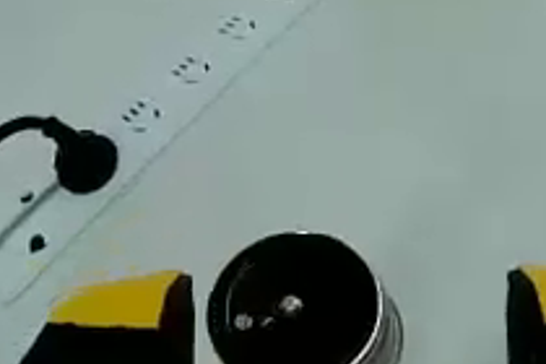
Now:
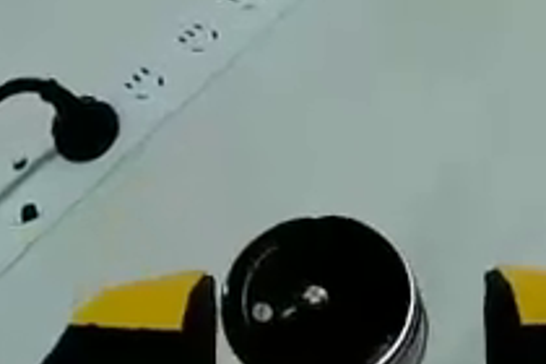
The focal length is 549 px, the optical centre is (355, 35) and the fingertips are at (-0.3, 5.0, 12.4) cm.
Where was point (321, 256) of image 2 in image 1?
[294, 268]
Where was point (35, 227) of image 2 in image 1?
[42, 257]
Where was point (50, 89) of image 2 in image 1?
[52, 126]
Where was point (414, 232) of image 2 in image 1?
[400, 245]
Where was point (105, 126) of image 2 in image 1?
[105, 158]
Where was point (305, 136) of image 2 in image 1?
[294, 158]
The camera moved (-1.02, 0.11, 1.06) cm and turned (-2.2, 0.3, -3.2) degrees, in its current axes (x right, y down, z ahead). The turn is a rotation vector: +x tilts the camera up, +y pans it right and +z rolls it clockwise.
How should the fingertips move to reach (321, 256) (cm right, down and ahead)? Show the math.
In image 1: (294, 268)
Lens distortion: too large to triangulate
Depth by eye ≈ 11.3 cm
Right of the camera ≈ -0.7 cm
Down from the camera ≈ 4.8 cm
Offset = (right, down, depth) − fingertips = (-0.7, 4.8, 11.3) − (-0.3, 5.0, 12.4) = (-0.4, -0.2, -1.1) cm
Would the fingertips close on that exact spot? yes
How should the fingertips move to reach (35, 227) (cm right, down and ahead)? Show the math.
In image 1: (42, 257)
Lens distortion: too large to triangulate
Depth by eye ≈ 21.7 cm
Right of the camera ≈ -15.3 cm
Down from the camera ≈ 9.1 cm
Offset = (right, down, depth) − fingertips = (-15.3, 9.1, 21.7) − (-0.3, 5.0, 12.4) = (-15.0, 4.1, 9.3) cm
Would the fingertips close on that exact spot? no
